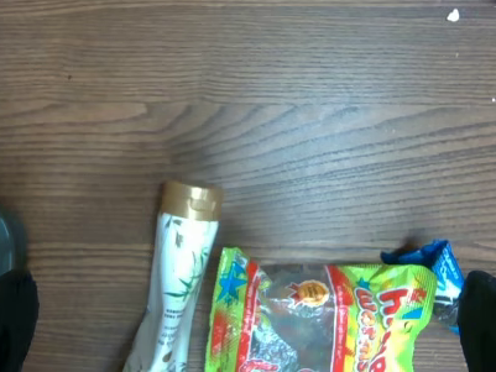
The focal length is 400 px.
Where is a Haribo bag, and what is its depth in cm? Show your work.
Pixel: (306, 318)
Opposite edges: (212, 309), (421, 328)
Apparent size = sqrt((421 - 212)^2 + (328 - 309)^2) = 210 px
Real size: about 16.6 cm
Distance from the camera = focal length * real size / apparent size = 400 * 16.6 / 210 = 31.6 cm
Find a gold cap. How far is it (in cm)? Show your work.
Pixel: (189, 199)
Opposite edges: (162, 196), (220, 205)
Apparent size = sqrt((220 - 162)^2 + (205 - 196)^2) = 59 px
Real size: about 4.6 cm
Distance from the camera = focal length * real size / apparent size = 400 * 4.6 / 59 = 31.2 cm
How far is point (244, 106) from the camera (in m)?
0.356
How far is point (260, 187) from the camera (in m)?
0.352
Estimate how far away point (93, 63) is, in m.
0.357
